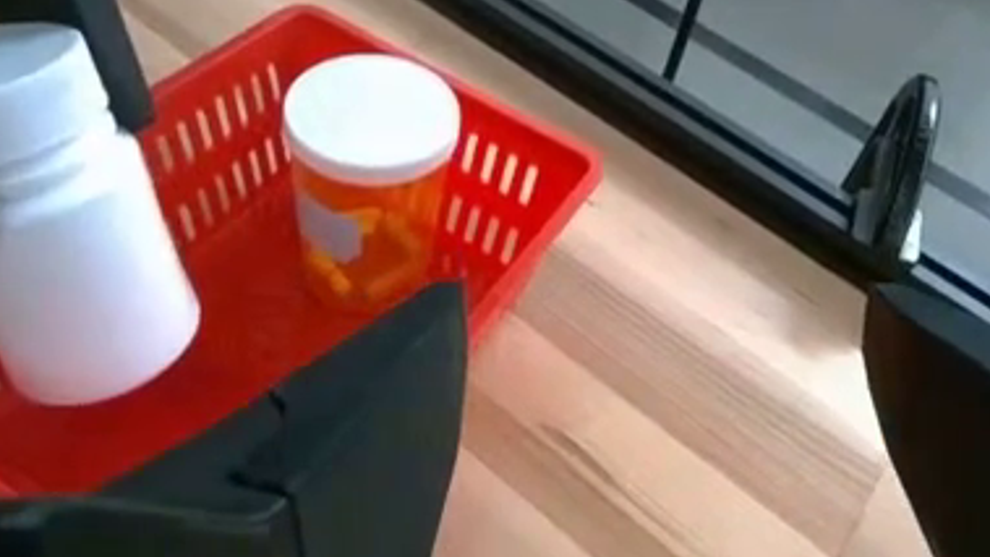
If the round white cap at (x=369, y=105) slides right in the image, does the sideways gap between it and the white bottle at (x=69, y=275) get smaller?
No.
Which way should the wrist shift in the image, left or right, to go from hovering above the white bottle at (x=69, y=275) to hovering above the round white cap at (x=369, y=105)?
Right.
